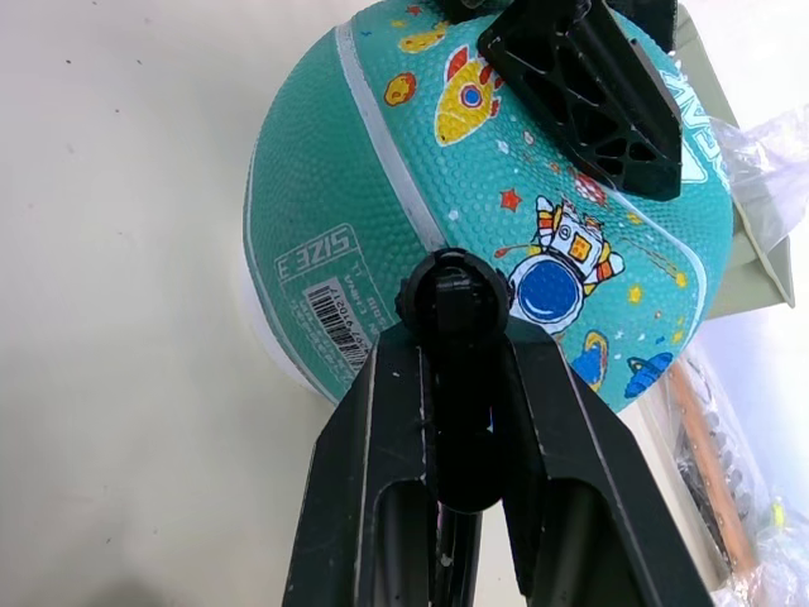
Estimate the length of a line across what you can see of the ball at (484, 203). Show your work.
Actual span ≈ 13.6 cm
Edge pixels: (247, 196), (731, 212)
Apparent span = sqrt((731 - 247)^2 + (212 - 196)^2) = 484 px
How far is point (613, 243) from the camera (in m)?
0.115
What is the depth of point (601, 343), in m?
0.112
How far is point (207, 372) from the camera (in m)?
0.194
